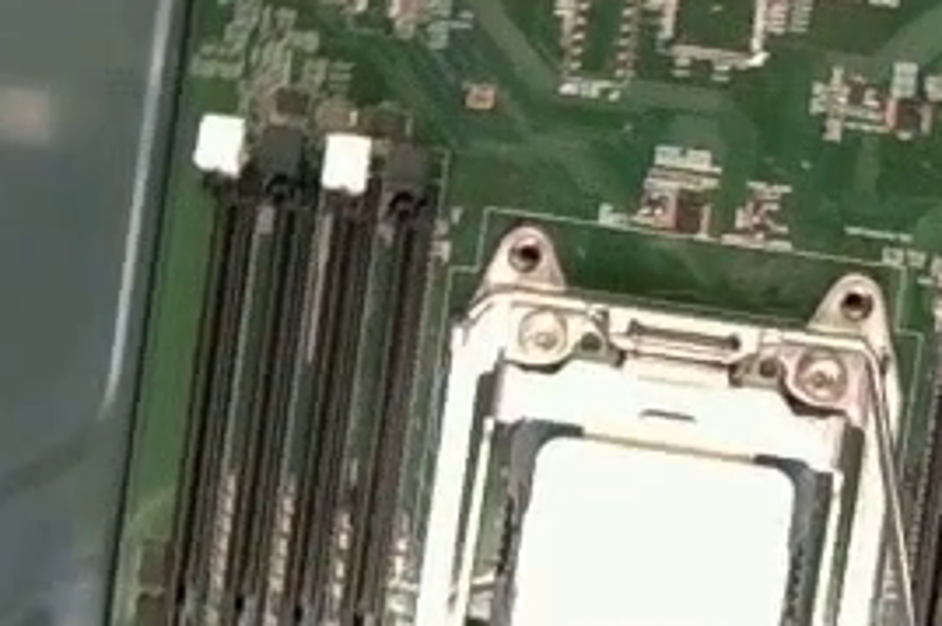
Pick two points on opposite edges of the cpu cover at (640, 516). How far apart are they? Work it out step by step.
Actual span ≈ 7.9 cm
Edge pixels: (425, 525), (901, 506)
Span in the image = sqrt((901 - 425)^2 + (525 - 506)^2) = 476 px
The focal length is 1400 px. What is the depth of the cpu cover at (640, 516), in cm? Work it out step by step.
Depth = focal length * actual span / span in the image = 1400 * 7.9 / 476 = 23.2 cm
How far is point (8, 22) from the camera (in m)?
0.18
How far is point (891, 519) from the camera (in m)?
0.23
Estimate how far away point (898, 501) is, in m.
0.23
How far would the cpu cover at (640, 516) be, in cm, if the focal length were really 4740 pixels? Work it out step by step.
Depth = focal length * actual span / span in the image = 4740 * 7.9 / 476 = 78.7 cm
